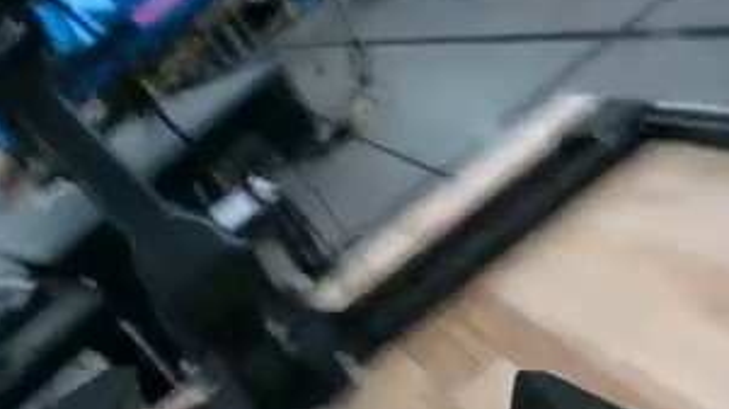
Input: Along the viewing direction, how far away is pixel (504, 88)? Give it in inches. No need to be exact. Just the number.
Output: 138
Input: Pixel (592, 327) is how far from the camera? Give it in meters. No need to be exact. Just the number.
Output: 0.52
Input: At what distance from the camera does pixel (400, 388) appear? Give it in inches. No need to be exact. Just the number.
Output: 23
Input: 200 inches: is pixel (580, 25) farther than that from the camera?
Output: no
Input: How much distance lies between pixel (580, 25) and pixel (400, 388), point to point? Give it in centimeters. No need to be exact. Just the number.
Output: 332
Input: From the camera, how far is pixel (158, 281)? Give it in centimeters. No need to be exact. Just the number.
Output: 56
